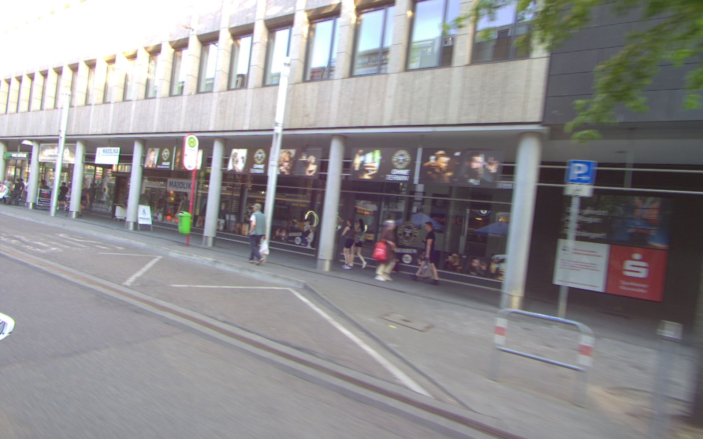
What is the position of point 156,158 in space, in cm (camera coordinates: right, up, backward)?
(-815, 284, -1498)

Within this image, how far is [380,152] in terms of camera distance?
987 cm

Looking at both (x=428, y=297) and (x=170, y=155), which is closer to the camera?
(x=428, y=297)

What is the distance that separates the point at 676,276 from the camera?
8.93 meters

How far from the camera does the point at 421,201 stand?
14.6 meters

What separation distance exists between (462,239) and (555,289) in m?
5.68

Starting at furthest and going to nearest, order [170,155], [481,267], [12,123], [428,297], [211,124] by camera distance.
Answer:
[12,123], [170,155], [211,124], [481,267], [428,297]

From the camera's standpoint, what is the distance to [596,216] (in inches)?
385

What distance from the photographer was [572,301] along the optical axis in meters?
9.96

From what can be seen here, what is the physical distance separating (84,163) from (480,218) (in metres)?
19.4

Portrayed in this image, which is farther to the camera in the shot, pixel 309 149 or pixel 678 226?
pixel 309 149

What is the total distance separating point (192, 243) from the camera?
13.8m

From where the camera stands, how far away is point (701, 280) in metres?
8.70

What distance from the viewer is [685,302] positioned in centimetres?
880

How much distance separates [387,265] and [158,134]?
35.1ft

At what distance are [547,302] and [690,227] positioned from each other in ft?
12.0

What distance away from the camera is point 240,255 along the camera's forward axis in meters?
12.0

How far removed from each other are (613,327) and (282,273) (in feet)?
24.8

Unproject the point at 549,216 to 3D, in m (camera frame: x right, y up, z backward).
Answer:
(5.63, 0.36, -10.33)

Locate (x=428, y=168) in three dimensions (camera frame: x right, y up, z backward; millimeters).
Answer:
(1900, 1478, -9134)

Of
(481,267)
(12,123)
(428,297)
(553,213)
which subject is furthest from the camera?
(12,123)

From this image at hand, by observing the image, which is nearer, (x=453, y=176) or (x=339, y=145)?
(x=453, y=176)

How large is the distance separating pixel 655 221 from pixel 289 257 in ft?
35.3
